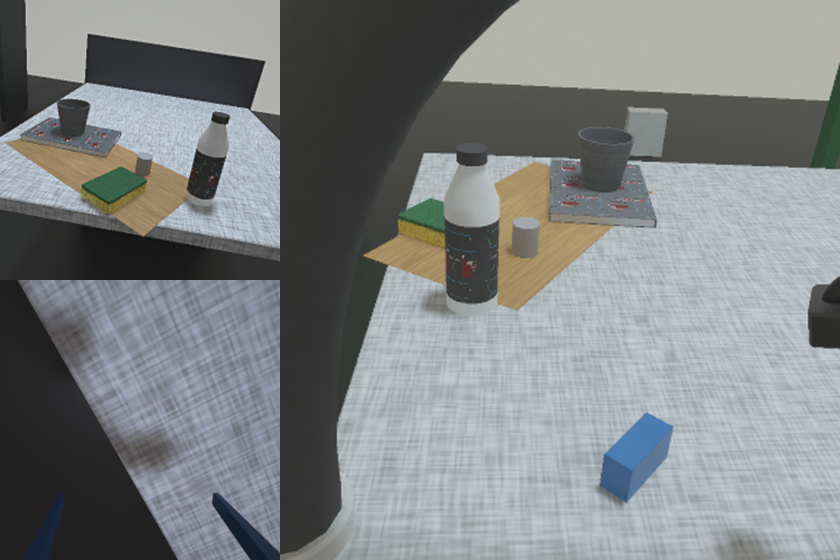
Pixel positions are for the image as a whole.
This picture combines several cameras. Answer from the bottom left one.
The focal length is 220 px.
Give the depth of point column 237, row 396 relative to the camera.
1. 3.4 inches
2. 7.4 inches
2
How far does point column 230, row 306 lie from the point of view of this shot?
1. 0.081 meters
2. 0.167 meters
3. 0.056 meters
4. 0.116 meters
2
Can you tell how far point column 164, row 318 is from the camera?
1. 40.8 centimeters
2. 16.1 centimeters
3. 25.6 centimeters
2
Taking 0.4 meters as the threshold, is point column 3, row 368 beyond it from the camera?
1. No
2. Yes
2
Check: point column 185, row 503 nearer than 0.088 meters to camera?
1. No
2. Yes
1
